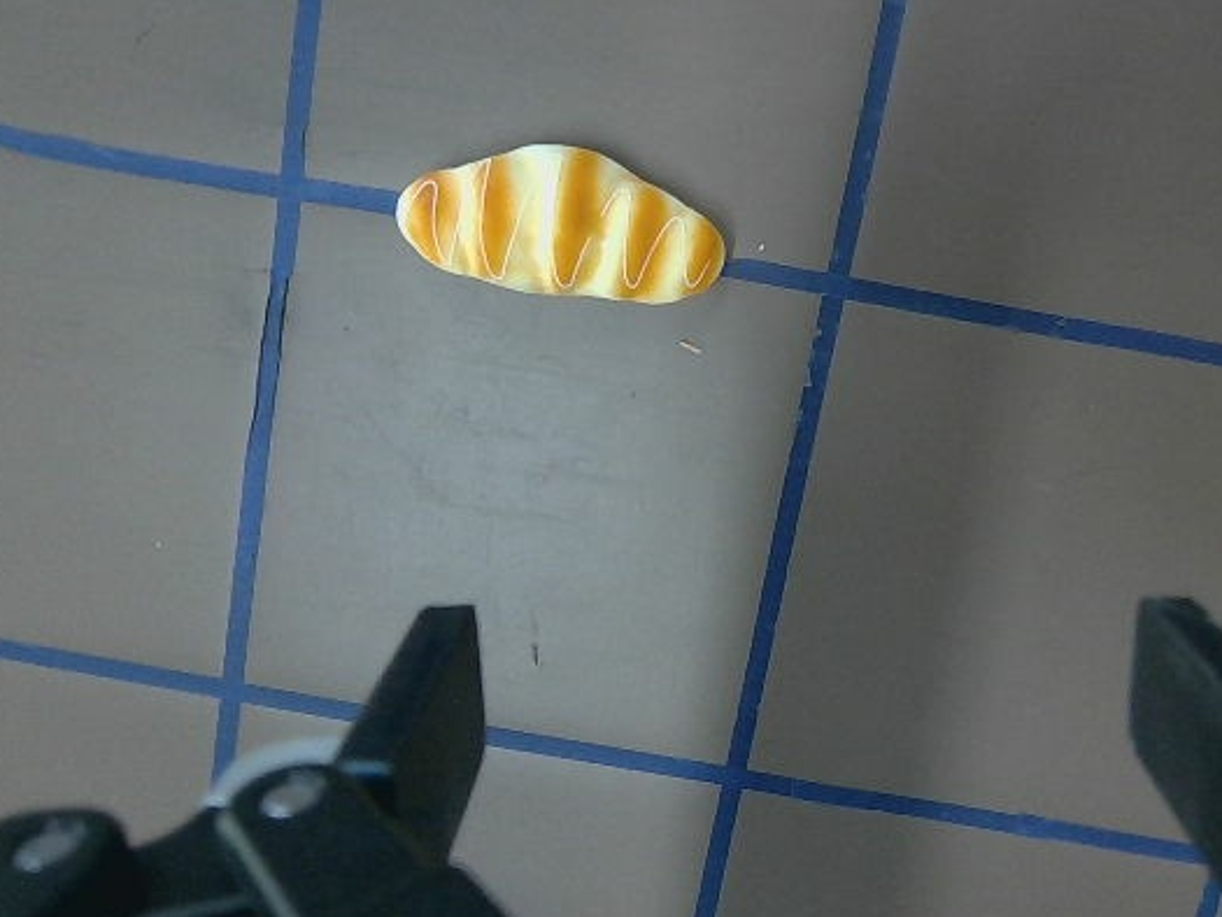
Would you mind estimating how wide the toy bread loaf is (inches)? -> 2.3 inches.
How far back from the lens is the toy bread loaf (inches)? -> 17.0 inches.
